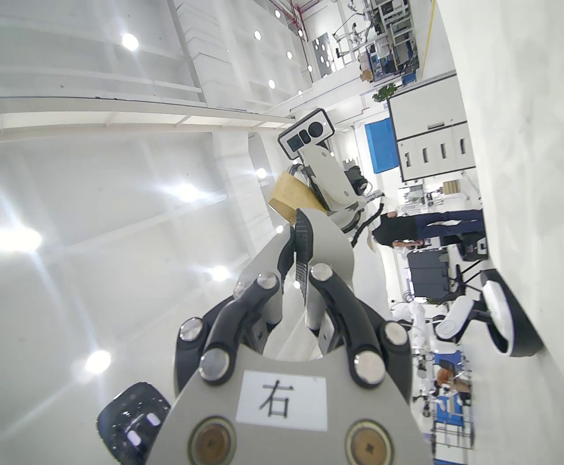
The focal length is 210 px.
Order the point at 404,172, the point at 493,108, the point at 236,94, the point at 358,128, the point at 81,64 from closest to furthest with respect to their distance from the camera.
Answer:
the point at 493,108
the point at 404,172
the point at 81,64
the point at 236,94
the point at 358,128

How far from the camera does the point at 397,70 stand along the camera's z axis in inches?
194.60

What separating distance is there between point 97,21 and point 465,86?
4026 mm

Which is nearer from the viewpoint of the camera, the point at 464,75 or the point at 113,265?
the point at 464,75

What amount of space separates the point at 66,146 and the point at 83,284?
58.10 inches

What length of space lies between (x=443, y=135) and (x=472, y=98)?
177.1 centimetres

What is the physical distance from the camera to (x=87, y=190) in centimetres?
216.8

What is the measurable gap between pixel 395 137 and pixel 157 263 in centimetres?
306.0

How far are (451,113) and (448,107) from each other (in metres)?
0.051

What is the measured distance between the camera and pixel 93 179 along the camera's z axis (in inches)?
87.63

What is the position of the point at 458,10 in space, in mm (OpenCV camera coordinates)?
(238, -291, 256)

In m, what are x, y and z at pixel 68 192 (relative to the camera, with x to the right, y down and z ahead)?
(-2.278, -0.302, 2.027)

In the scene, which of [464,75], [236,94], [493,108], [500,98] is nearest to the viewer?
[500,98]

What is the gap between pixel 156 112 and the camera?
2488 millimetres

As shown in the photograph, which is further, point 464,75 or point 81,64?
point 81,64

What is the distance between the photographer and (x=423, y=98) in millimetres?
1698

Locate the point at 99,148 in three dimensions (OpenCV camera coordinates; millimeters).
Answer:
(-2155, -845, 2286)

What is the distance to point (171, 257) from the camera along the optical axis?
282.3 cm

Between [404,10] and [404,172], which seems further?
[404,10]

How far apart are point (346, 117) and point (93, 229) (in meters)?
6.143

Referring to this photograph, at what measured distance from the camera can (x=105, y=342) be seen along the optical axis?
2099 mm

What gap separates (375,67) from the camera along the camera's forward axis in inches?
200.30

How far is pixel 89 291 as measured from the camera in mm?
2056
